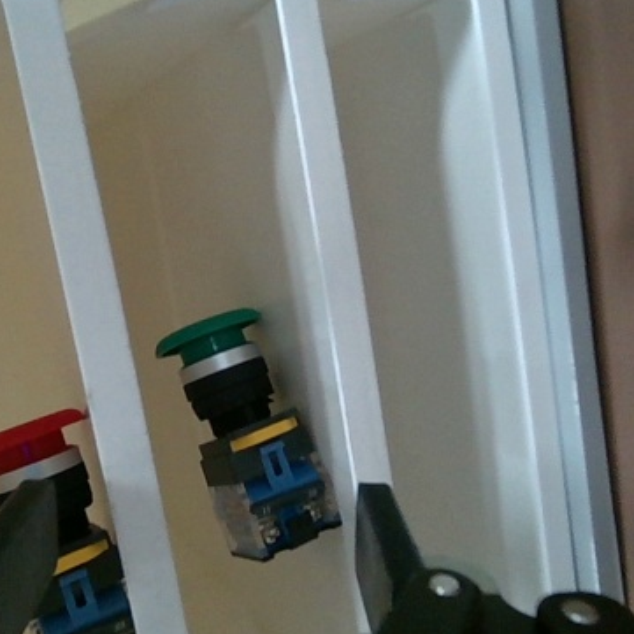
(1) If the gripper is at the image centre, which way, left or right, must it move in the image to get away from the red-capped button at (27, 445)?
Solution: Right
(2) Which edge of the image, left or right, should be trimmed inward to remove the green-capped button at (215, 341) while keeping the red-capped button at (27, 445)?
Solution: Right
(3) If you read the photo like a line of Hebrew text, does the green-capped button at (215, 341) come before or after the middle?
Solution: After
